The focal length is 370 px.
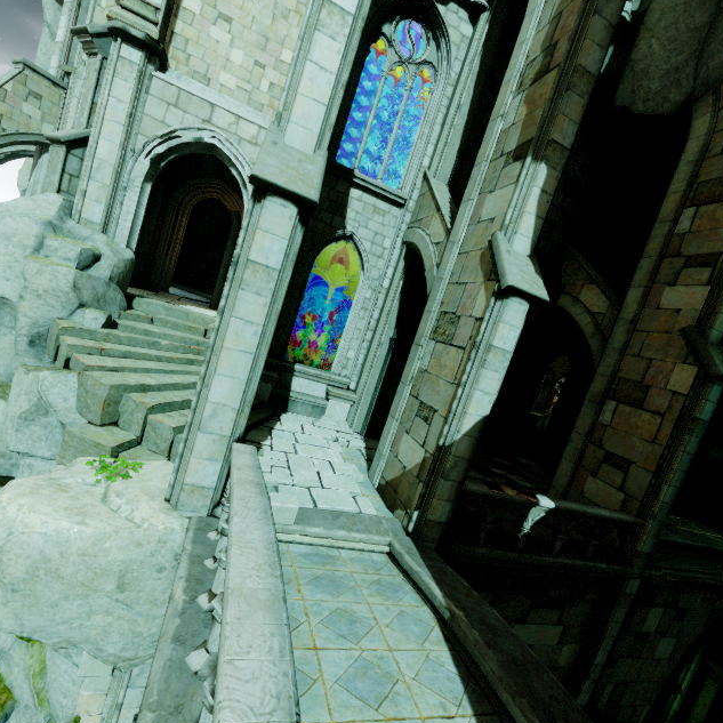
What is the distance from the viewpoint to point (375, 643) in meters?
4.26

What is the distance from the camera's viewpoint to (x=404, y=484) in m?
7.57

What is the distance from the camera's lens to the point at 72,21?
13.6 m

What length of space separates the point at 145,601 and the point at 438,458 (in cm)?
501

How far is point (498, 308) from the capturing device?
644cm

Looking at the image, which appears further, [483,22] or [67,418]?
[483,22]

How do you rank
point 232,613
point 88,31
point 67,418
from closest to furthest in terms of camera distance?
point 232,613 → point 67,418 → point 88,31

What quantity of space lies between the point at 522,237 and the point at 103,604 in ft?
28.3

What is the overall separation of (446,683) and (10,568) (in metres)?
5.23

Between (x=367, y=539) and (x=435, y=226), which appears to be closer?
(x=367, y=539)

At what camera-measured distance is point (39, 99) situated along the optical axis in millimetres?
13455

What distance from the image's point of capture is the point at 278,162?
4.98 metres

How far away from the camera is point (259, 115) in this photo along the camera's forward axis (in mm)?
10033

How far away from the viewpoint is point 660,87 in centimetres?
1044

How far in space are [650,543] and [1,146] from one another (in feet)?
77.1

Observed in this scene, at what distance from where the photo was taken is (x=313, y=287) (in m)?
19.4

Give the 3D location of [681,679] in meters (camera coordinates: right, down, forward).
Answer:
(11.06, 10.99, 12.63)

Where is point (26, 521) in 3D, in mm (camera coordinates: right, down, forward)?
(-4056, 1940, 4420)

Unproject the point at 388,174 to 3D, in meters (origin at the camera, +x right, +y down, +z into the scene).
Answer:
(1.27, -8.64, 16.89)

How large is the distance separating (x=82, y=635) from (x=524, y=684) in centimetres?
563

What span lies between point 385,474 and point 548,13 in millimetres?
10225

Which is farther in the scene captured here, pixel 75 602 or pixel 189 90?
pixel 189 90

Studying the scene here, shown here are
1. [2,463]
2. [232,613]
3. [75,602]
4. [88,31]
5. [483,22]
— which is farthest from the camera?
[483,22]
